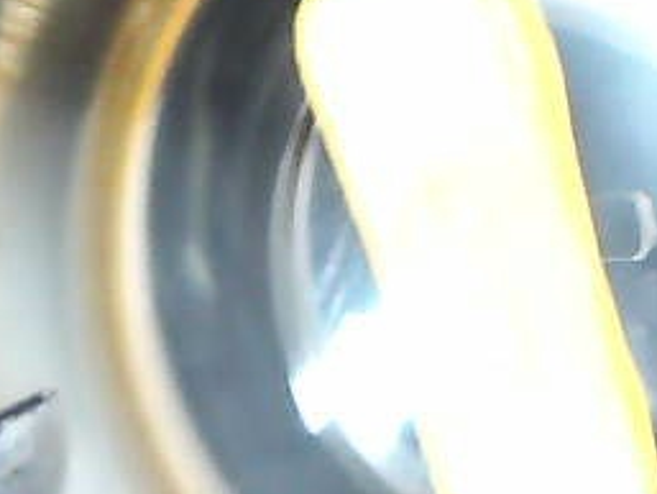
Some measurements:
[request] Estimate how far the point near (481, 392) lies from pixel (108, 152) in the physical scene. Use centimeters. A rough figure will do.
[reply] 9
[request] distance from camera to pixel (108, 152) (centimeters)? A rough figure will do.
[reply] 22
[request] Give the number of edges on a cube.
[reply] 12 edges
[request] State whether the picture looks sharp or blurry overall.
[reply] Blurry
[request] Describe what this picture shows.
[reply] A blurry, overexposed close-up shows a bright pale-yellow object in front of a grey, shiny surface with curved edges.
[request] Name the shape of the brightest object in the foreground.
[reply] Long with a rounded end
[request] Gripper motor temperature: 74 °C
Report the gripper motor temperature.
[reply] The gripper motor temperature is 74 °C.
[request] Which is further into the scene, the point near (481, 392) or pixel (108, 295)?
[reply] pixel (108, 295)
